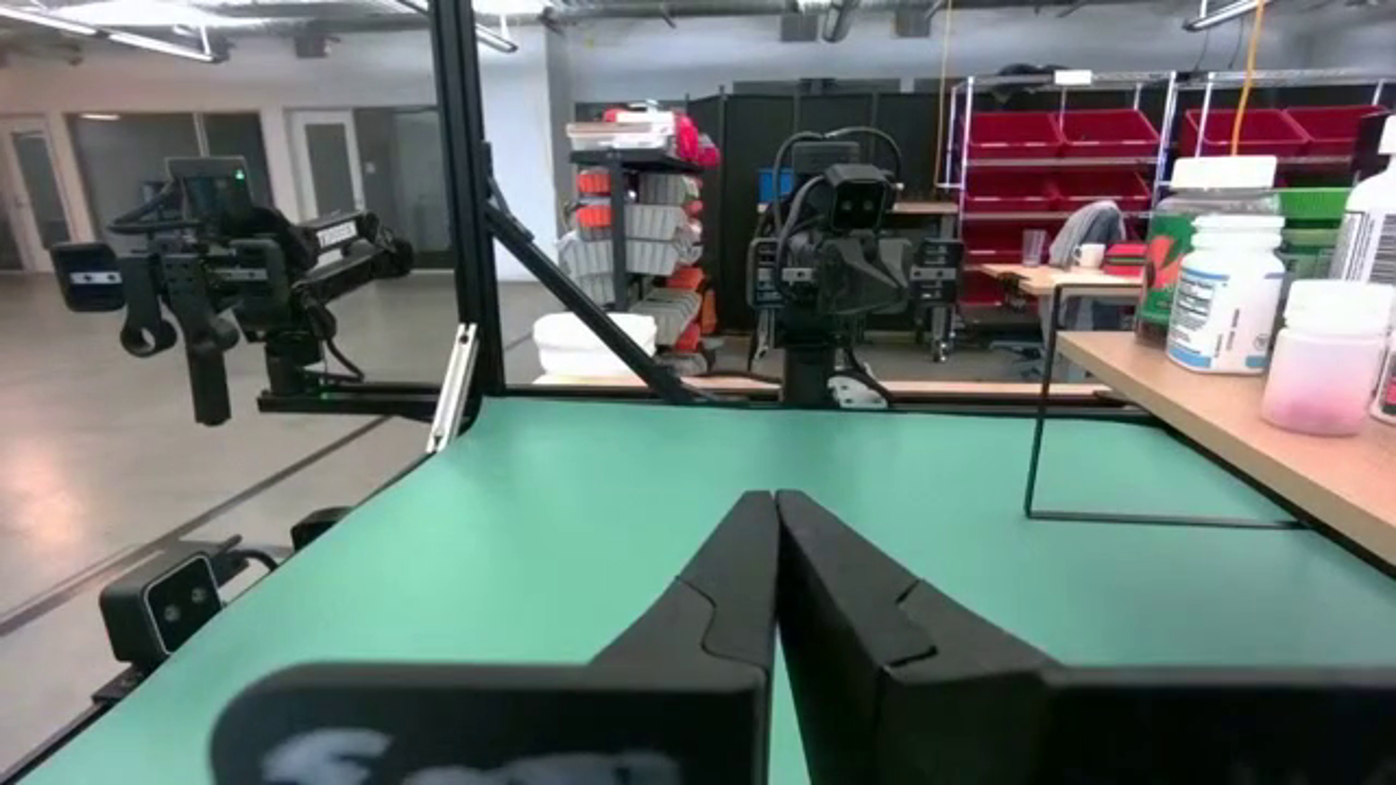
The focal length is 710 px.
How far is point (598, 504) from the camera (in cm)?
56.1
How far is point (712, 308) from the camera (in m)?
3.777
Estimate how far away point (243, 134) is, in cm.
479.8
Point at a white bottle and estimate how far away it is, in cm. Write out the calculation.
Location: (1233, 269)
Opposite edges: (1211, 372), (1244, 216)
Size in pixels = √((1244 − 1211)² + (372 − 216)²) = 159 px
Actual size ≈ 8.2 cm
Distance from the camera = focal length × actual size ÷ size in pixels = 710 × 8.2 ÷ 159 = 36.6 cm
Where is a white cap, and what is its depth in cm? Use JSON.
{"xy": [1237, 173], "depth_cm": 40.1}
